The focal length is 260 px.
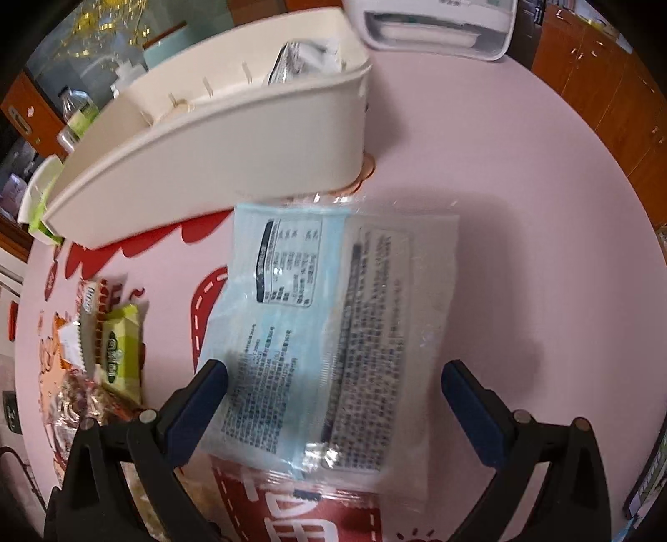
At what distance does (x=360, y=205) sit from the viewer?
0.159 meters

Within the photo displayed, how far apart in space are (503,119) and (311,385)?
299mm

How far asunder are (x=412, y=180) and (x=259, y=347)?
14.5cm

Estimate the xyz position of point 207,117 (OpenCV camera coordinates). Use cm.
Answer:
(-5.9, -7.9, 8.8)

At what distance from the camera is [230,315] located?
0.124 metres

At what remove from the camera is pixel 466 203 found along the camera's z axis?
15.2cm

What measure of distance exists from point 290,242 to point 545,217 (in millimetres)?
189

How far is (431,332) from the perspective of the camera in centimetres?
9.9

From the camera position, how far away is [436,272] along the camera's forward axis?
0.109 metres

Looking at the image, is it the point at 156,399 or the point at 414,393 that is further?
the point at 156,399

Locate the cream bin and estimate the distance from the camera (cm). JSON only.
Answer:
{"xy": [216, 142], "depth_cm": 10.6}

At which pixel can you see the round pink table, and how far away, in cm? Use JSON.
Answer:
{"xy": [521, 137], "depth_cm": 17.1}

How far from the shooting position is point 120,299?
16.2 centimetres

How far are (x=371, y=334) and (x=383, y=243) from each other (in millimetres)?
41

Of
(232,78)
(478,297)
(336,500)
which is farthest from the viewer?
(232,78)

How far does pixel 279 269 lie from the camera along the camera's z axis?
0.399 feet

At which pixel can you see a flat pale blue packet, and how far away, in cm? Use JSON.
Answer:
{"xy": [326, 317], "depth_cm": 10.9}

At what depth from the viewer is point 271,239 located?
126 millimetres

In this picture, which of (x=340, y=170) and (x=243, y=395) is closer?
(x=243, y=395)

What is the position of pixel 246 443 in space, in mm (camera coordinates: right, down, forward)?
(-40, 72, 96)

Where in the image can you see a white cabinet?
(433, 25)
